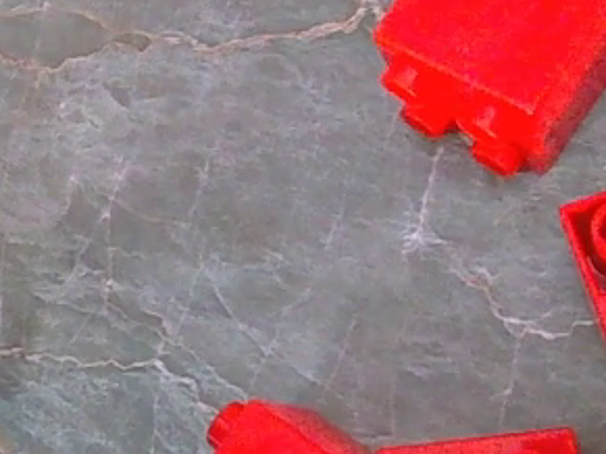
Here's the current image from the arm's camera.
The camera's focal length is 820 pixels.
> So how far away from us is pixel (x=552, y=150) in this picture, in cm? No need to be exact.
The camera is 15 cm from pixel (x=552, y=150).
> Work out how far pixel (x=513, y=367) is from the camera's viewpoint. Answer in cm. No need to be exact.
Depth: 15 cm.
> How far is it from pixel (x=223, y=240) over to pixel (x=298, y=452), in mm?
roughly 62 mm
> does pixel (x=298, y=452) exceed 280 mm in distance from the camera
No.
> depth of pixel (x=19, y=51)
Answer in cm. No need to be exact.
About 21 cm.
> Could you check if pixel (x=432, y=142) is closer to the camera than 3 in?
No.
